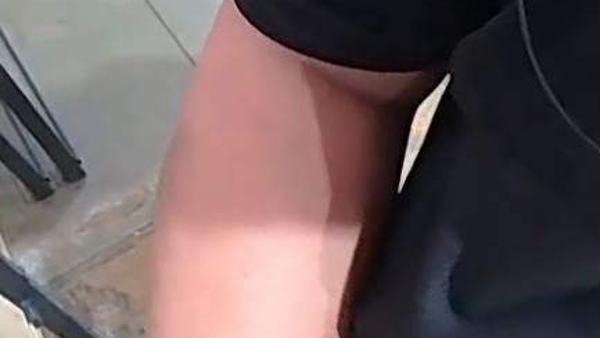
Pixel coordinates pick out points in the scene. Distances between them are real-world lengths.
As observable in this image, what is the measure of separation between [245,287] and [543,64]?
0.17m

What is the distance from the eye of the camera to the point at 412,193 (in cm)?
32.8

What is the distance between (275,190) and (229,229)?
24 mm

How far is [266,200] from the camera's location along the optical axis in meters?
0.33

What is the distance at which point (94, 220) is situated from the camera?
1.54 metres

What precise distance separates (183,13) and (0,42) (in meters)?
0.45

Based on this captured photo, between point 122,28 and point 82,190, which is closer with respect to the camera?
point 82,190

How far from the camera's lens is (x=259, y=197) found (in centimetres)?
32.5

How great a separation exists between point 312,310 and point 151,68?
1.54m

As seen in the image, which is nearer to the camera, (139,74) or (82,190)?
(82,190)

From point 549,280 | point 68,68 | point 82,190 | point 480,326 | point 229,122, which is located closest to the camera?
point 549,280

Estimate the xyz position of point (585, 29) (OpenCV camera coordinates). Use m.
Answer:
(0.063, -0.031, 0.186)

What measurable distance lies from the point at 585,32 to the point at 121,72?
167.0cm

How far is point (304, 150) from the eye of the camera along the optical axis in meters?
0.33

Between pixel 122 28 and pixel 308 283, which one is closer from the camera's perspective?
pixel 308 283

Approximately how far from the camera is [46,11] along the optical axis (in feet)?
5.98

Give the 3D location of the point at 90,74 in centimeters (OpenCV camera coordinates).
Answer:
(-44.9, -20.4, 175.1)

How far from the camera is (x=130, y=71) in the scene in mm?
1793

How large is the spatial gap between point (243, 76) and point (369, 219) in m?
0.08

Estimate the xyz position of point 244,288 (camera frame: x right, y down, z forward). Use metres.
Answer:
(-0.022, 0.047, 0.325)

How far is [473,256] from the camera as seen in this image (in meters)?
0.27

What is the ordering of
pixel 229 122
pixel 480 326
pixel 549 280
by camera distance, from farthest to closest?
pixel 229 122 → pixel 480 326 → pixel 549 280

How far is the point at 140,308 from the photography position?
1443 mm
